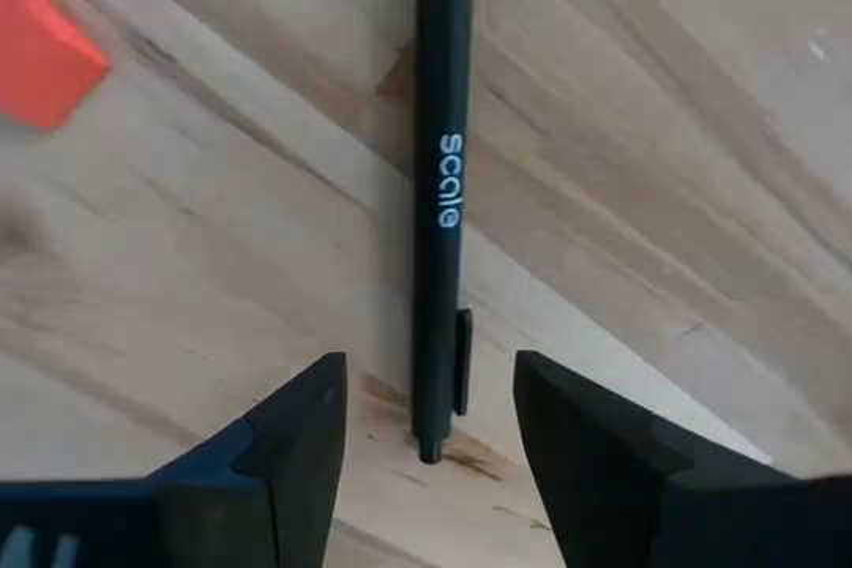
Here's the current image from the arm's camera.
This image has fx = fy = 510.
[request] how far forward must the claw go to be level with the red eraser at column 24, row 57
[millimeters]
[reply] roughly 11 mm
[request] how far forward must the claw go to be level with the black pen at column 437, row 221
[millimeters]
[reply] roughly 6 mm
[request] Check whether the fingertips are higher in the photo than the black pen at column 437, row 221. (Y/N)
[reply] N
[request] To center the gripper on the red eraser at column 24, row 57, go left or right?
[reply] left
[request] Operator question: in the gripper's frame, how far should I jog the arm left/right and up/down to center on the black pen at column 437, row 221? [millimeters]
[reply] 1 mm left; 31 mm up
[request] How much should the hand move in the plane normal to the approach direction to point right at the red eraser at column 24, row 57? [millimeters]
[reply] 81 mm left; 63 mm up
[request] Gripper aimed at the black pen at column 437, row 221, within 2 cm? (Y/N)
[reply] N
